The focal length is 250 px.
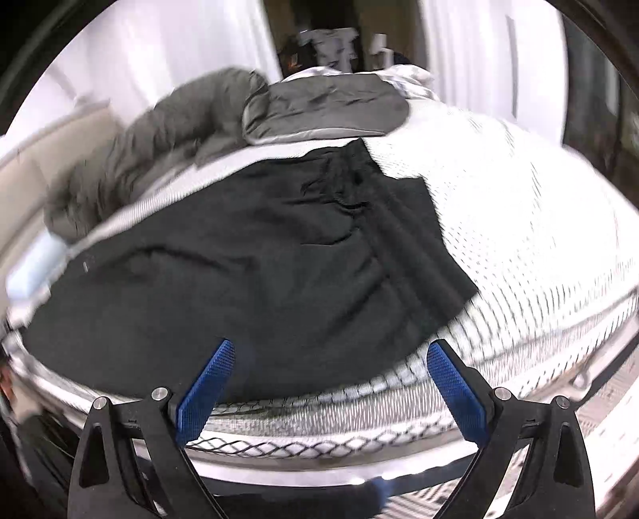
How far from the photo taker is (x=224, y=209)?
1.135ft

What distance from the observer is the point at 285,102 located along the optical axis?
0.76 metres

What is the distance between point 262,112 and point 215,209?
0.58 metres

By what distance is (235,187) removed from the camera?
1.308ft

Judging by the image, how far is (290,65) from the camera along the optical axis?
2170 millimetres

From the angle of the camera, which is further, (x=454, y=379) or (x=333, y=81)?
(x=333, y=81)

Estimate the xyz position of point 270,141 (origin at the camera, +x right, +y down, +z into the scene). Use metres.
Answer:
(-0.177, -0.400, 0.647)

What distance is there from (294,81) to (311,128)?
1.642 feet

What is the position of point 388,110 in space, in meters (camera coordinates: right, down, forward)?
(0.177, -0.507, 0.626)

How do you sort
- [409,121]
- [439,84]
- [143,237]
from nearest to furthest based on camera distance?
[143,237], [409,121], [439,84]

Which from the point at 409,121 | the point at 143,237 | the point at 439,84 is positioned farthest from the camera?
the point at 439,84

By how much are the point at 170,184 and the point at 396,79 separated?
1.24 metres

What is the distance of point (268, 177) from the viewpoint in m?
0.39

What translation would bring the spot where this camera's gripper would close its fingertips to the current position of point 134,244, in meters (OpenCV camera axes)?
(-0.372, -0.096, 0.231)

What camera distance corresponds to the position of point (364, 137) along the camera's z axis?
0.54 metres

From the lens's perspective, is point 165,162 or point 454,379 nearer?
point 454,379

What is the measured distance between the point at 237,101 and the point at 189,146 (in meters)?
0.25

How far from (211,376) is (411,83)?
1514mm

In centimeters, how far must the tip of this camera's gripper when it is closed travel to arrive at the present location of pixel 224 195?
36.4

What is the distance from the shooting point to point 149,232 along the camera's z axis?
37.6cm

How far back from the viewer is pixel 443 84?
1316mm

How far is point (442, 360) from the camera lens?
0.302 feet

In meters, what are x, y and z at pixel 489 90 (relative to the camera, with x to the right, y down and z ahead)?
(1.163, -1.357, 1.147)

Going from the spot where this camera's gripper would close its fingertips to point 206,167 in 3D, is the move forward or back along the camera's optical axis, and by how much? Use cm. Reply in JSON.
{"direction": "forward", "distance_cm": 53.0}

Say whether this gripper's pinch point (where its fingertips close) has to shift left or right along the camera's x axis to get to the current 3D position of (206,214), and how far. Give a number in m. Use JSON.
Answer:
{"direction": "left", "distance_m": 0.199}

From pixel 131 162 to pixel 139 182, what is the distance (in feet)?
0.28

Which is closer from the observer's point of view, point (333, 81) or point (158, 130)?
point (158, 130)
